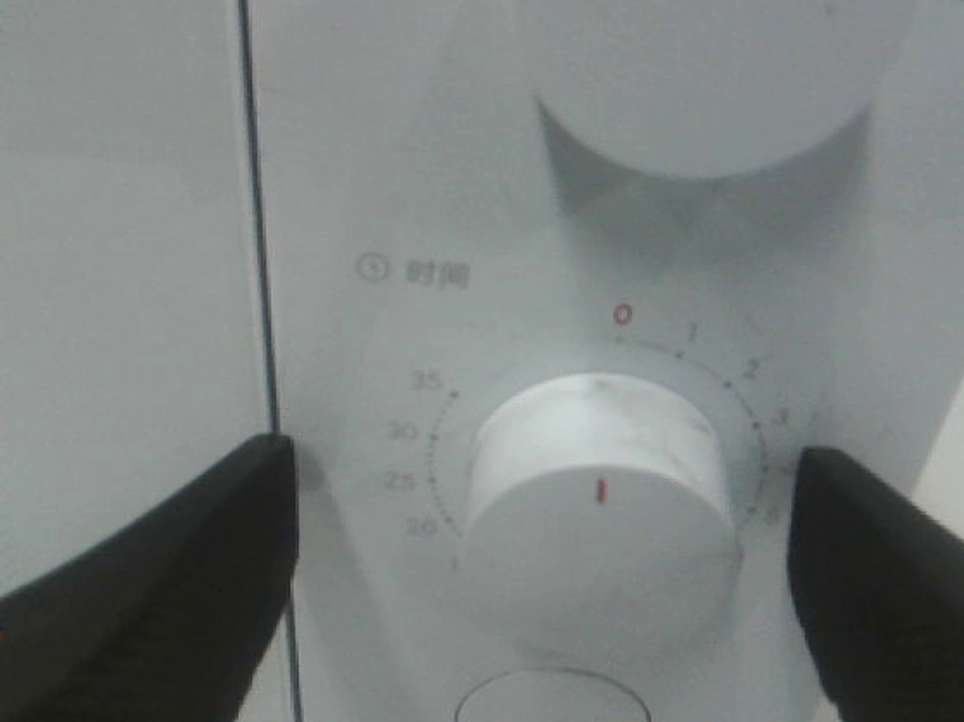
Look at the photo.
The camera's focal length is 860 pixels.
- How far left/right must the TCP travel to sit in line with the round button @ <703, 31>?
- 0.013 metres to the right
